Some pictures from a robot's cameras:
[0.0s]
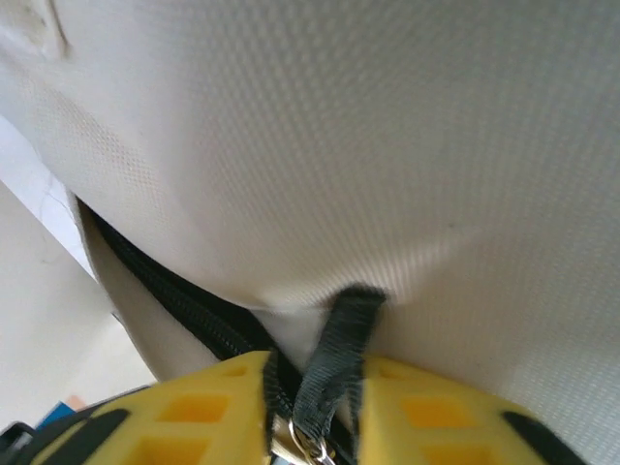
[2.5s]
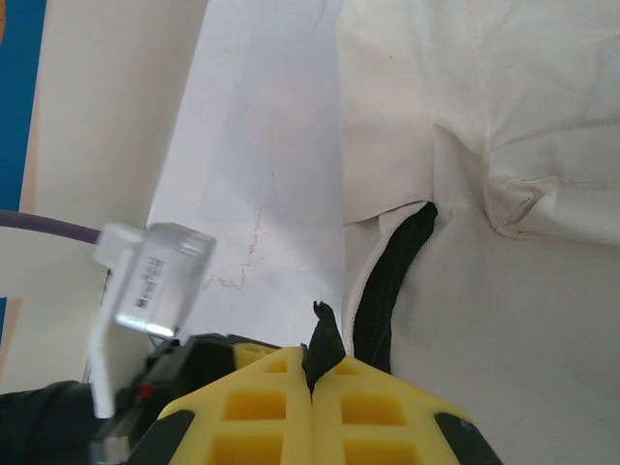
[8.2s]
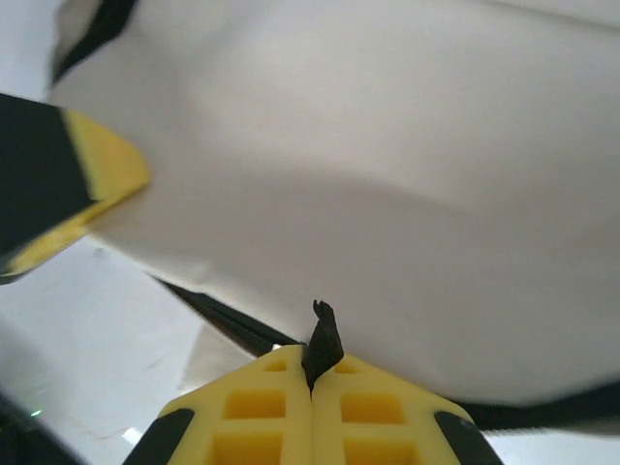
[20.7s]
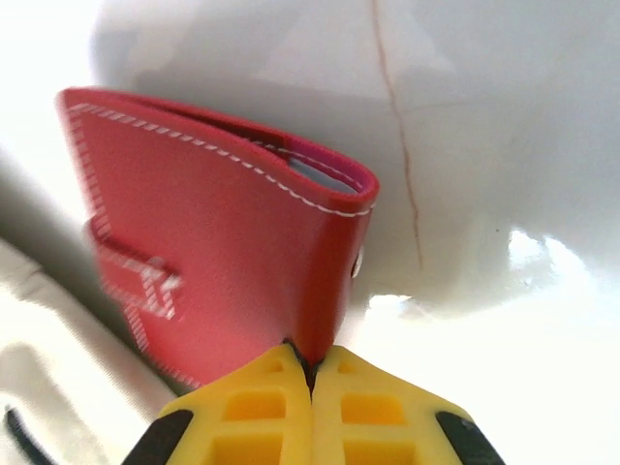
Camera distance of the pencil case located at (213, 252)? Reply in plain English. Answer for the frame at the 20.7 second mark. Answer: About 86 mm.
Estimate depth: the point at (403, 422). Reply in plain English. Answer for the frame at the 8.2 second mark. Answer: Roughly 62 mm.
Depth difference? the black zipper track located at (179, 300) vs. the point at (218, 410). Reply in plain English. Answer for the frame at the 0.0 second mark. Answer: By about 33 mm.
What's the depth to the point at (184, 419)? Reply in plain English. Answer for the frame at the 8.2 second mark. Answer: Roughly 60 mm.
